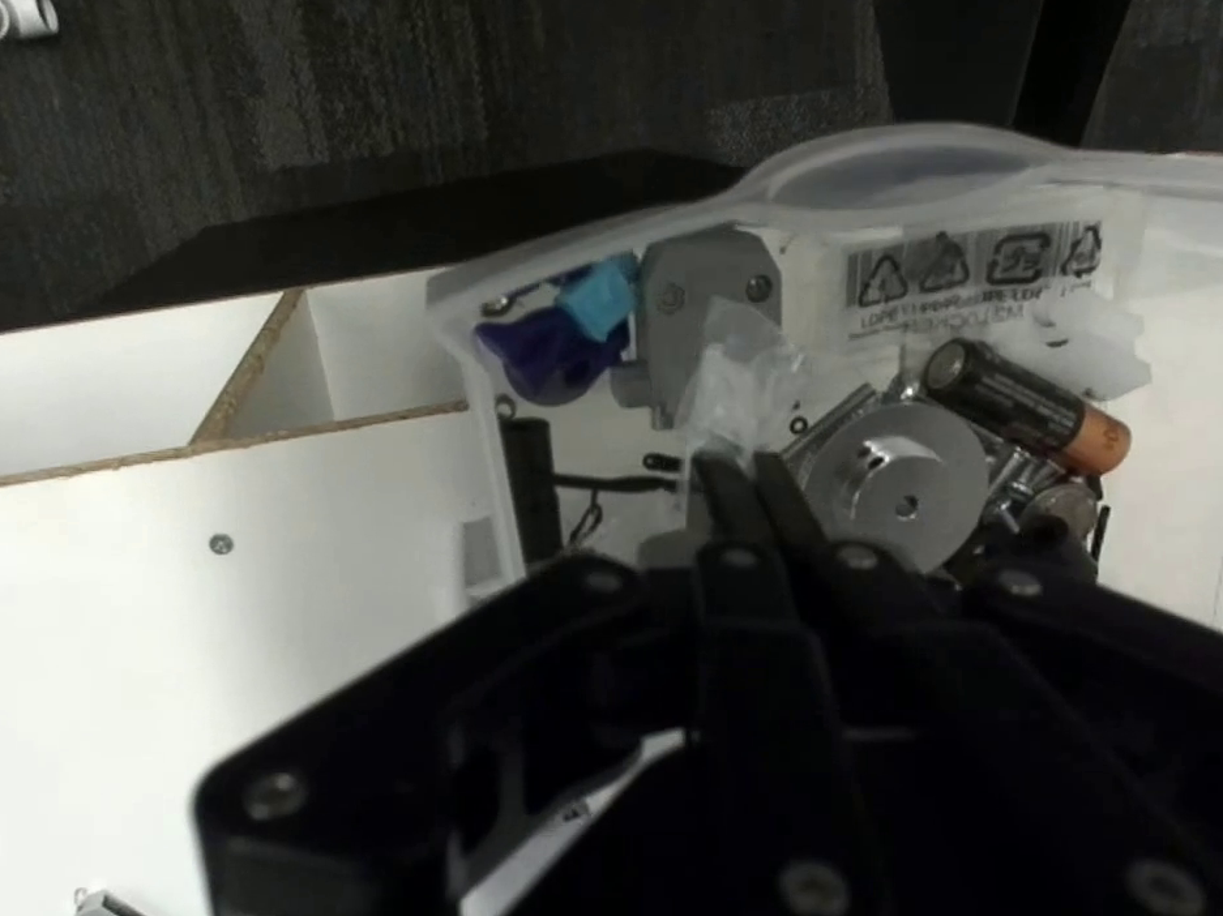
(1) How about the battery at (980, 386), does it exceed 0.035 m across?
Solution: No
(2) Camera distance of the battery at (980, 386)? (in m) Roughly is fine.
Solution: 0.21 m
